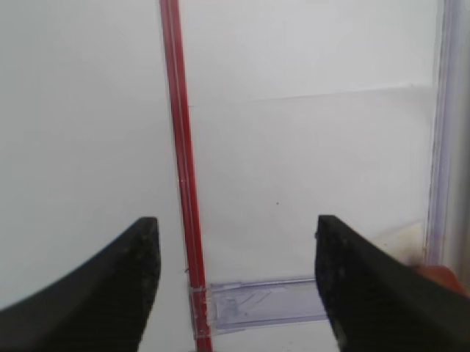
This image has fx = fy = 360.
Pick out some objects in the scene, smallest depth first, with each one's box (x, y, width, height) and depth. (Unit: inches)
- red strip: [160, 0, 52, 352]; 8.1 in
- clear plastic strip: [426, 0, 35, 265]; 9.4 in
- clear plastic strip: [206, 278, 121, 56]; 10.3 in

